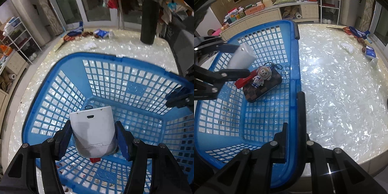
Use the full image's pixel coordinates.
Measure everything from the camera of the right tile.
Depth ordering question: the pearly table at (342,89) in front of the spot at (242,77) relative to the camera? (Y/N)

N

Tell me the distance from the camera to the spot at (219,138). Report lengths in cm.

12.9 cm

How far into the scene is the spot at (254,85), counting from the camera (cm)?

20.1 cm

What's the range from the camera to the spot at (291,31) (cm)?

11.7 cm

Checking: how far is the spot at (353,157) from my camera right now (cm)?

14.8 cm

What distance separates the spot at (359,88) from the camera (cm)?

21.0 cm

Give the depth of the spot at (300,117) relative to the camera. Report lengths in cm.

6.7 cm

